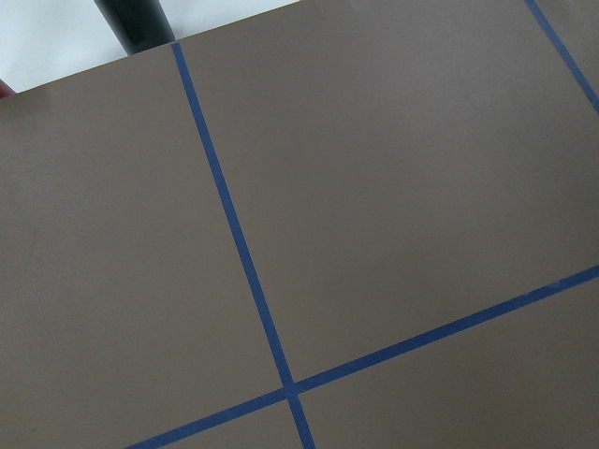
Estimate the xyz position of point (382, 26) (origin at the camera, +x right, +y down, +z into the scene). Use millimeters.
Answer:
(94, -229, 497)

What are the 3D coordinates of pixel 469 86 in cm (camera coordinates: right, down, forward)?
(18.4, -15.2, 47.2)

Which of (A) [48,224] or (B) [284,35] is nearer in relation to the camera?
(A) [48,224]

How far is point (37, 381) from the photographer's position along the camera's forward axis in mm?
401

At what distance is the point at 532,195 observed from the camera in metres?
0.433

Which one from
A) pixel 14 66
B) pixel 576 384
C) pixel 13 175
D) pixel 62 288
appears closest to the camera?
pixel 576 384

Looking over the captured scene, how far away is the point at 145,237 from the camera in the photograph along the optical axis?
43.6 centimetres

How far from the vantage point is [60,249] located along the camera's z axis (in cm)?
43.6

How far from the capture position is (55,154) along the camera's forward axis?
46.5 centimetres

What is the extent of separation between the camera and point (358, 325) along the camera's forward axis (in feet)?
1.329

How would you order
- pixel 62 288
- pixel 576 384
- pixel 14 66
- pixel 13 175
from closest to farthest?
pixel 576 384
pixel 62 288
pixel 13 175
pixel 14 66

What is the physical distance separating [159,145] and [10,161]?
161 millimetres

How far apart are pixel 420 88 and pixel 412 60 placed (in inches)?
1.44

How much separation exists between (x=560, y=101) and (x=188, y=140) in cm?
39.8

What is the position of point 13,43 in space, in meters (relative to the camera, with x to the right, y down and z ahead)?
(-0.416, -0.267, 0.628)

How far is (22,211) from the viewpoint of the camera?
0.448 m

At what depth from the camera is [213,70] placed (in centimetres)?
48.8

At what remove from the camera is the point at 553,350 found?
392 millimetres

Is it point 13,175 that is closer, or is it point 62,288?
point 62,288

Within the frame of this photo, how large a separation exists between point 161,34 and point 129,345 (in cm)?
40.2

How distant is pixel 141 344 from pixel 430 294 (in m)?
0.275

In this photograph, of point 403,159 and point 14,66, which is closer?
point 403,159

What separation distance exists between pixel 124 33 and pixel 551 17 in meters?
0.510
